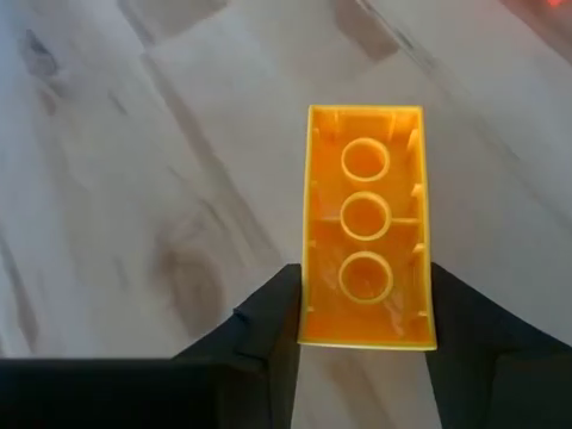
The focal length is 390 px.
range the spot at (399, 95) to the yellow-orange block located at (366, 227): 6.8 centimeters
